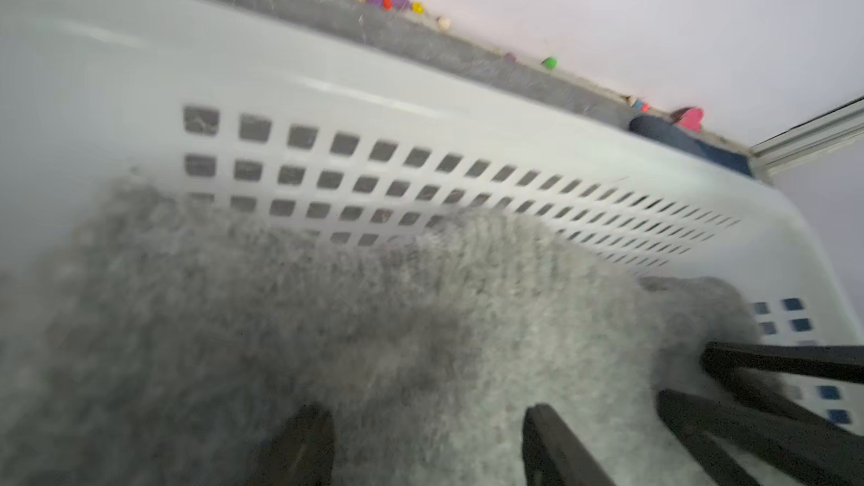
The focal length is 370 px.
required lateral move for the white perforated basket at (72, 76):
Left.
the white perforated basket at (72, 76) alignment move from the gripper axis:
Left 64 mm, up 79 mm.
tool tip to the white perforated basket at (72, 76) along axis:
9 mm.
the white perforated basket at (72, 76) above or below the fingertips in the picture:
Above.
